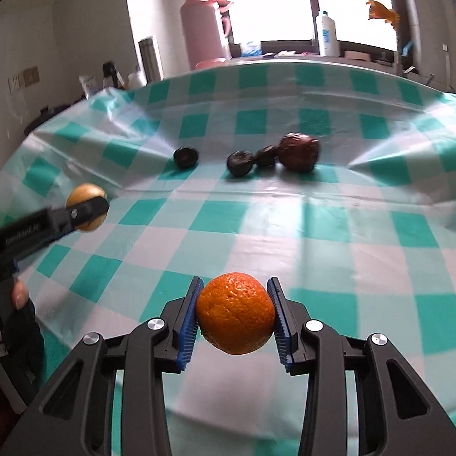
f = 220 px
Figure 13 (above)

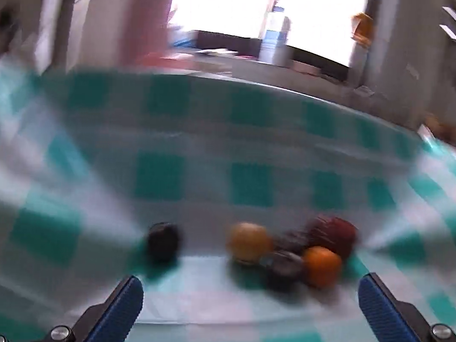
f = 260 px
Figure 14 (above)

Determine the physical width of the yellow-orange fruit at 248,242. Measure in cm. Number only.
4.8
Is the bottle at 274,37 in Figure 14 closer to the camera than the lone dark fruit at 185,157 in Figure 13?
Nope.
